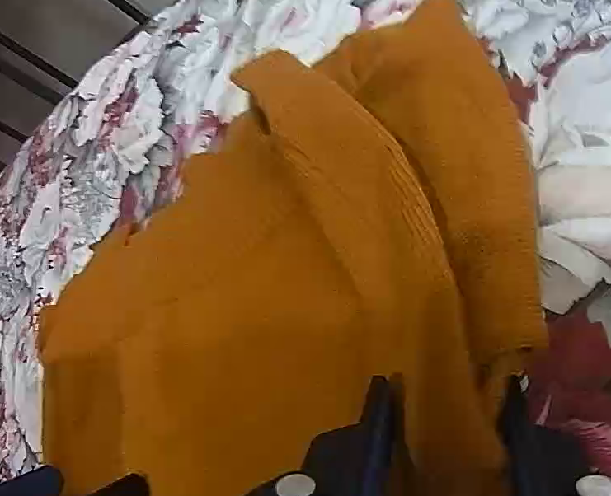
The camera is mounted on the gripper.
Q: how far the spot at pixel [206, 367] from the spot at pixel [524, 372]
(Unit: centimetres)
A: ~11.4 centimetres
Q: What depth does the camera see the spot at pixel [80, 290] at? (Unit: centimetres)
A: ~28.7 centimetres
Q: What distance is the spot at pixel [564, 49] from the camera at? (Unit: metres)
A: ~0.137 metres
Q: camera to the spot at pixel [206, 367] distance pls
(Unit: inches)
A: ~7.2 inches
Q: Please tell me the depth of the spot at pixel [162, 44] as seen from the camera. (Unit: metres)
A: ~0.372 metres
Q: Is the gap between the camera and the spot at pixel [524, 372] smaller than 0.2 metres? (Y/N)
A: Y
